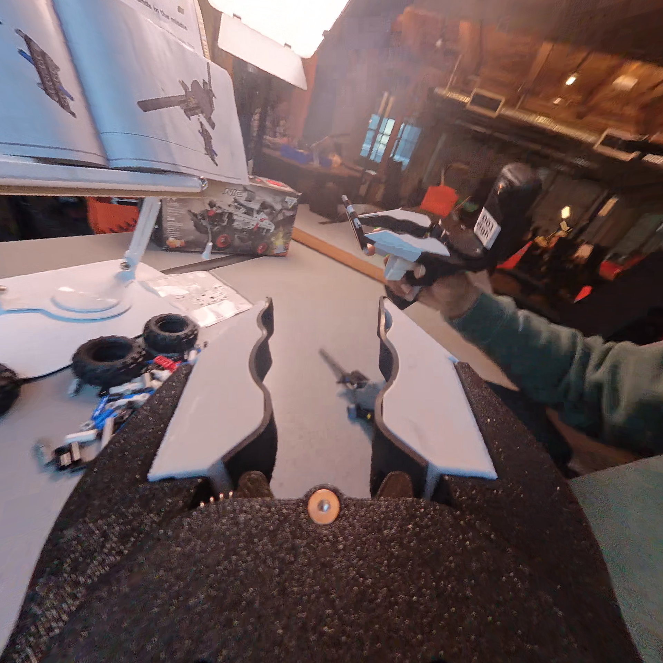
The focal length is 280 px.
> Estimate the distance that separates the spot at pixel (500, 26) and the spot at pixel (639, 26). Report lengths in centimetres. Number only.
119.0
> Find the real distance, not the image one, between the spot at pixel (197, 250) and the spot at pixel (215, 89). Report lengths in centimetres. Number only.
27.0
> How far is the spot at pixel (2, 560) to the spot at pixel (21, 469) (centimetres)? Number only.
5.6
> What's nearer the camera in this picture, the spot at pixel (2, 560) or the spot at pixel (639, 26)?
spot at pixel (2, 560)
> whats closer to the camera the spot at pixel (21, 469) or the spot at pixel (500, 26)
spot at pixel (21, 469)
